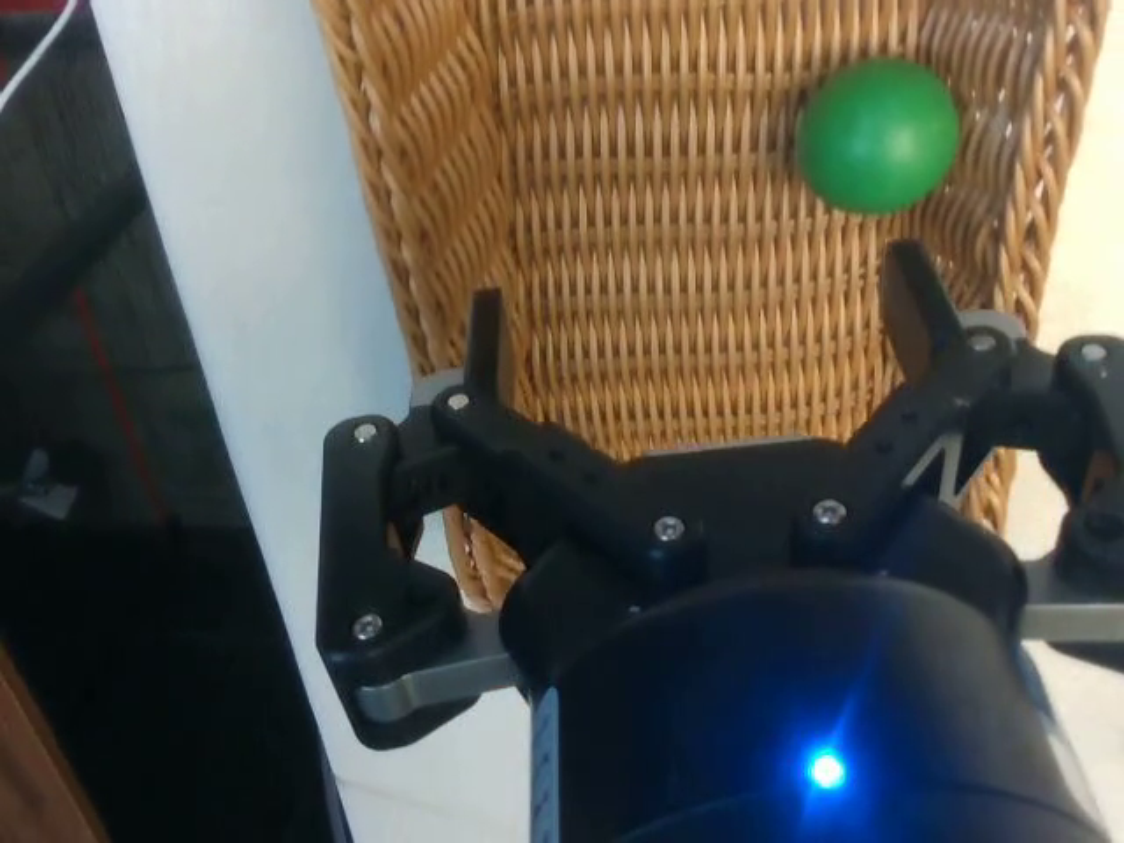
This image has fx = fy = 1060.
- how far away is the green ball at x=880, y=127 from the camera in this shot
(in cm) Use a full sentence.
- The camera sees the green ball at x=880, y=127 at a depth of 29.1 cm.
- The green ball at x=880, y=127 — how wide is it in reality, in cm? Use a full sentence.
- From the image, the width of the green ball at x=880, y=127 is estimated at 4.3 cm.
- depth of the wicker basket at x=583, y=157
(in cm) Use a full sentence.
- Along the camera's viewing axis, the wicker basket at x=583, y=157 is 33.7 cm out.
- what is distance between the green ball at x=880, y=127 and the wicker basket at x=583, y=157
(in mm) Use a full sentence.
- Going straight from the green ball at x=880, y=127 to the wicker basket at x=583, y=157 covers 92 mm.
